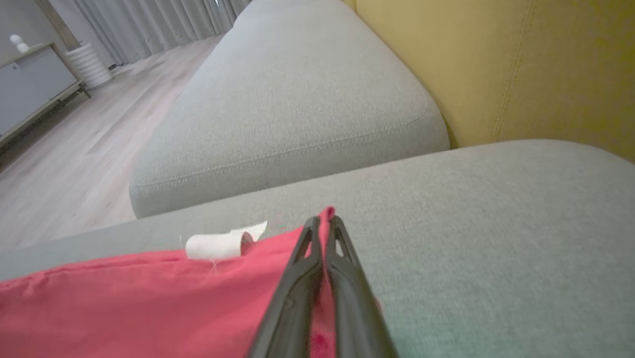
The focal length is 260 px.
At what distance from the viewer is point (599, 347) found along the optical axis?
0.12 m

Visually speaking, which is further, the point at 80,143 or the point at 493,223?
the point at 80,143

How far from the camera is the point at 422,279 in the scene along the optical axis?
163 millimetres

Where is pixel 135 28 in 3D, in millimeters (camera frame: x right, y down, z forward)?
(-2013, -1670, 2963)

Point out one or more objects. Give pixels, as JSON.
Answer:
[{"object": "curled white label", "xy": [216, 246]}, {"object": "low cabinet", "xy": [26, 88]}]

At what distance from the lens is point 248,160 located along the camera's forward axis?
397mm

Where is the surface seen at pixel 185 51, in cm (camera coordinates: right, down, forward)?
(-139.7, -134.4, 284.2)

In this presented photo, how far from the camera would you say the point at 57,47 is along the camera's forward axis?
7.084ft

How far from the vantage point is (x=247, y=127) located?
42.7 centimetres

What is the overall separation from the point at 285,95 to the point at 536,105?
0.36 m

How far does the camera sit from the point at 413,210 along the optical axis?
0.698 ft

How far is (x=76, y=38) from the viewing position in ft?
8.25

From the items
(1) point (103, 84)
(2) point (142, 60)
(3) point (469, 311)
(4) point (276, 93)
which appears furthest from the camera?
(2) point (142, 60)

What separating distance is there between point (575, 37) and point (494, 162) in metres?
0.17

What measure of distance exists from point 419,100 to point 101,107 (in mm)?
2517

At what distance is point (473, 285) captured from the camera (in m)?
0.15

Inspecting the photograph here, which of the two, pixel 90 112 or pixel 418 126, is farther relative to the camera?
pixel 90 112

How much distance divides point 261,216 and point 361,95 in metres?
0.28
